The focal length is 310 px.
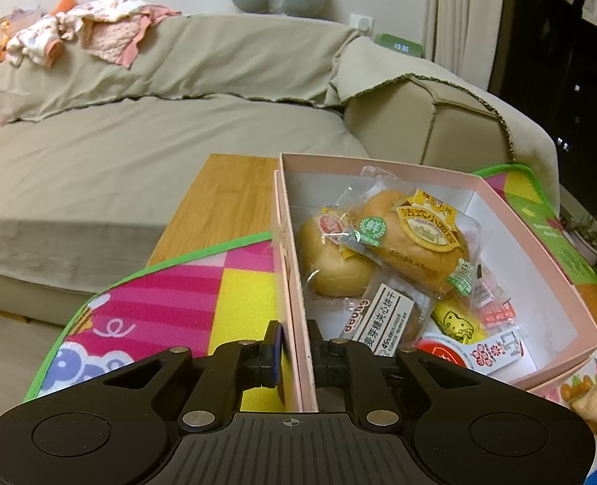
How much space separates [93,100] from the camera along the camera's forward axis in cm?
79.2

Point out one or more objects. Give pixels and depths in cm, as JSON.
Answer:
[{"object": "pink cardboard box", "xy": [294, 278], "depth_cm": 13.9}, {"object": "yellow cheese snack", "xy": [455, 324], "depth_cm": 18.7}, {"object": "beige covered sofa", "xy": [164, 145], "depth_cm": 53.9}, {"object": "biscuit packet", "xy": [385, 315], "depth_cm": 17.0}, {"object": "colourful play mat", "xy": [189, 294], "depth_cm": 19.8}]

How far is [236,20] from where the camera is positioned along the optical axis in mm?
741

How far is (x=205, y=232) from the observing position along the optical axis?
26.5 cm

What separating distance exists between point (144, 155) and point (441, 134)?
495 mm

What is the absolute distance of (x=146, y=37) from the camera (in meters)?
0.72

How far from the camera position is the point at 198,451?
0.153 ft

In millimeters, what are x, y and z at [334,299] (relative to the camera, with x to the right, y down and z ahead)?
(24, 37, 201)

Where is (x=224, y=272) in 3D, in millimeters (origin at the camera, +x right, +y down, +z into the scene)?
(-54, 22, 221)

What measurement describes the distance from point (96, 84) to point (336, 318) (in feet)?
3.46

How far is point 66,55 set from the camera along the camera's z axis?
68.4 cm

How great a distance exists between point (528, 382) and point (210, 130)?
0.65m

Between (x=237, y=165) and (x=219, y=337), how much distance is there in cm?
24.7

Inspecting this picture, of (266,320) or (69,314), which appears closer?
(266,320)

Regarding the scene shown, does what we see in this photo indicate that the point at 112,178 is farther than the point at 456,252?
Yes

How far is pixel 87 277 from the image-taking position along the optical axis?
47.2 centimetres

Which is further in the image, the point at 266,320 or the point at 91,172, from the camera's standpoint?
the point at 91,172

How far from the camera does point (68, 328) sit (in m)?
0.17
